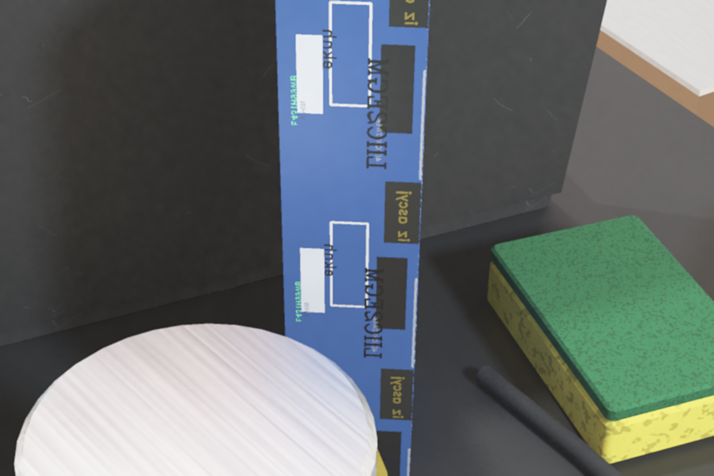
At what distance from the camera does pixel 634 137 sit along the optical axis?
24.33 inches

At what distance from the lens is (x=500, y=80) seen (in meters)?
0.509

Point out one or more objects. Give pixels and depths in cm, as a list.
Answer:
- sponge (611,333): 47.2 cm

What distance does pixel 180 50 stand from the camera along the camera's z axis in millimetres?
441

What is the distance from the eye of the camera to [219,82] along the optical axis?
45.7 centimetres

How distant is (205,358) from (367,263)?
0.197 ft

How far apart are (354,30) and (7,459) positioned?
20.7 centimetres

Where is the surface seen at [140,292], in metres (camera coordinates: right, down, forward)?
(-0.078, 0.020, 0.510)

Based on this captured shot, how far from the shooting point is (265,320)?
1.693 feet

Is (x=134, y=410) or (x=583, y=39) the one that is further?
(x=583, y=39)

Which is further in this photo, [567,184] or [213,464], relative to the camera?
[567,184]

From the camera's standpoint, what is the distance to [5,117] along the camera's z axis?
0.432 metres

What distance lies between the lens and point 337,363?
1.294 ft

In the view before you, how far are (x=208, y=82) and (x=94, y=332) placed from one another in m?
0.110

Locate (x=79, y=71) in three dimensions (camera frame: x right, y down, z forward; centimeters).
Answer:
(-8.4, -5.1, 43.1)

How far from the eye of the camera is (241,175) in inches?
19.27

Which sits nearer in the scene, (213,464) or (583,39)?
(213,464)

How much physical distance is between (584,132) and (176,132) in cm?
22.4
